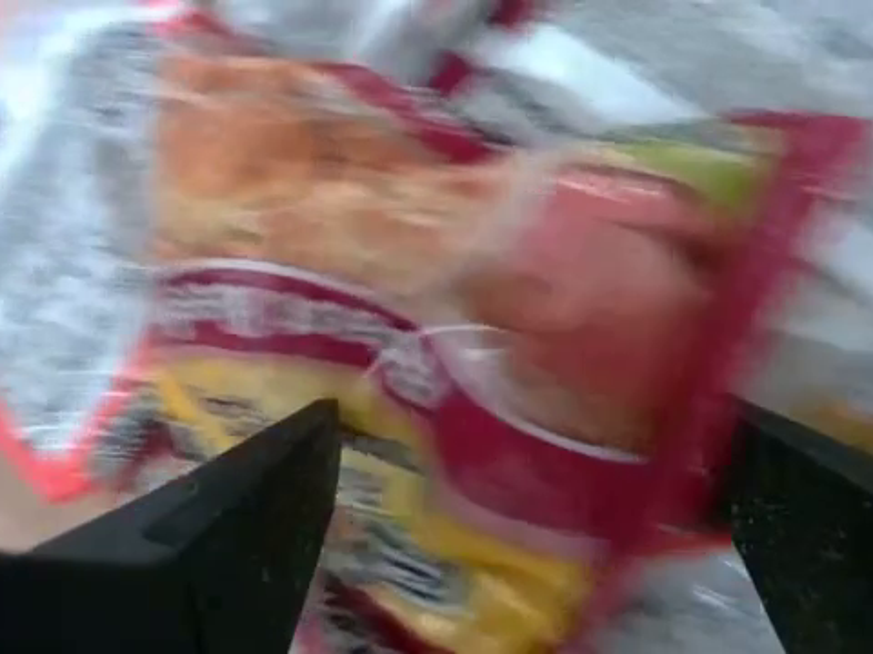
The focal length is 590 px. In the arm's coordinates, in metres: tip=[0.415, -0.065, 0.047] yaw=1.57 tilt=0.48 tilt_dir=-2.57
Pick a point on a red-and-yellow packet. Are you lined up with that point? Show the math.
Red-and-yellow packet: at (488, 346)
Going straight down, the gripper lands at: (521, 426)
Offset right in the picture ≈ -0.001 m
Offset up in the picture ≈ 0.015 m
Picture right, in the arm's axes = (cos(yaw), sin(yaw)) = (cos(1.57), sin(1.57)) = (0.001, 1.000)
Picture up, in the arm's axes = (-sin(yaw), cos(yaw)) = (-1.000, 0.001)
Move = offset right × picture right + offset up × picture up = -0.001 × (0.001, 1.000) + 0.015 × (-1.000, 0.001) = (-0.015, -0.001) m
Target = tip + move = (0.415, -0.065) + (-0.015, -0.001) = (0.400, -0.066) m
Length of the move = √((-0.015)² + (-0.001)²) = 0.015 m
Lined up (within 0.02 m)? 0.015 < 0.02, so yes
